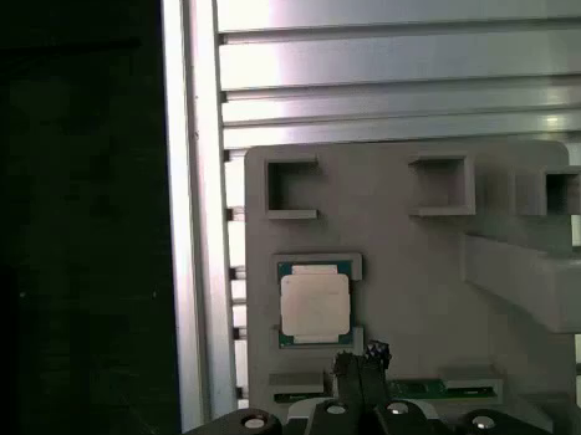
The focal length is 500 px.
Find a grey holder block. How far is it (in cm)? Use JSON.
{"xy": [567, 292], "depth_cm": 19.2}
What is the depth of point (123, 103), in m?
1.211
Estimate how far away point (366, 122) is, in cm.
36.9
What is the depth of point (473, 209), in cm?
28.5
